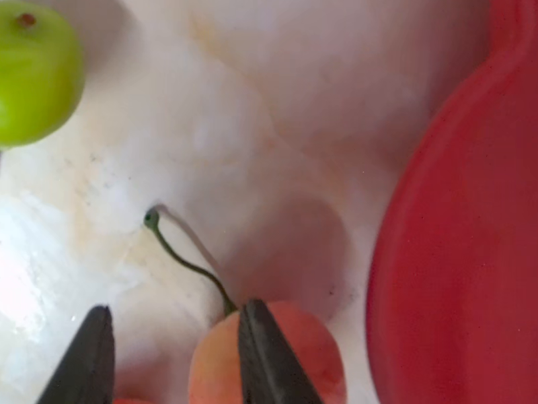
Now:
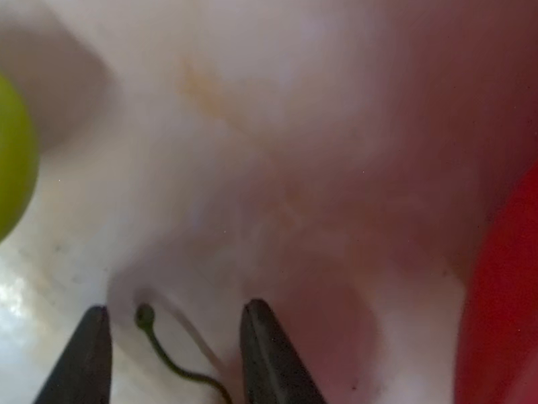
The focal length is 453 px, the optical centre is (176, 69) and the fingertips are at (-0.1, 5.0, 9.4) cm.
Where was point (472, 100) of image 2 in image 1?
[418, 49]
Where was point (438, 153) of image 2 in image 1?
[392, 92]
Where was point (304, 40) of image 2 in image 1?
out of view
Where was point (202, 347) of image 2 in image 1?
[202, 251]
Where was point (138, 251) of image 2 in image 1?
[154, 164]
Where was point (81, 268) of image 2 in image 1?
[111, 176]
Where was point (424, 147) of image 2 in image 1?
[381, 86]
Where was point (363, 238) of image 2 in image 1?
[334, 162]
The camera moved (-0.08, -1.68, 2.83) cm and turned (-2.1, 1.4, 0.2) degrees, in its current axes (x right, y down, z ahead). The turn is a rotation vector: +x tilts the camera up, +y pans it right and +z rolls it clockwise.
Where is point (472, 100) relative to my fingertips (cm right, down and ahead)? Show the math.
In image 1: (418, 49)
Lens distortion: small
Without the rotation = (418, 49) rotated by (2.1, -1.4, -0.2) degrees = (404, 32)
Disparity in x = 404 − 472 = -68 px
Pixels from centre = 404 − 176 = 228 px
Depth = (focal length × move right − pixels from centre × move ahead) / disparity = (453 × (-0.08) − 228 × 2.83) / (-68) = (-36.24 − 645.24) / (-68) = -681.48 / (-68) = 10.0 cm
Right of the camera = (x − centre x) × depth / focal length = (472 − 176) × 10.0 / 453 = 6.5 cm
Down from the camera = (y − centre y) × depth / focal length = (100 − 69) × 10.0 / 453 = 0.7 cm
Offset = (right, down, depth) − fingertips = (6.5, 0.7, 10.0) − (-0.1, 5.0, 9.4) = (6.6, -4.3, 0.6) cm
Between the fingers? no
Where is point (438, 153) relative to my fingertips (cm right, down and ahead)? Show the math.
In image 1: (392, 92)
Lens distortion: small
Without the rotation = (392, 92) rotated by (2.1, -1.4, -0.2) degrees = (378, 74)
Disparity in y = 74 − 153 = -79 px
Pixels from centre = 74 − 69 = 5 px
Depth = (focal length × move down − pixels from centre × move ahead) / disparity = (453 × (-1.68) − 5 × 2.83) / (-79) = (-761.04 − 14.15) / (-79) = -775.19 / (-79) = 9.8 cm
Right of the camera = (x − centre x) × depth / focal length = (438 − 176) × 9.8 / 453 = 5.7 cm
Down from the camera = (y − centre y) × depth / focal length = (153 − 69) × 9.8 / 453 = 1.8 cm
Offset = (right, down, depth) − fingertips = (5.7, 1.8, 9.8) − (-0.1, 5.0, 9.4) = (5.8, -3.2, 0.4) cm
Between the fingers? no
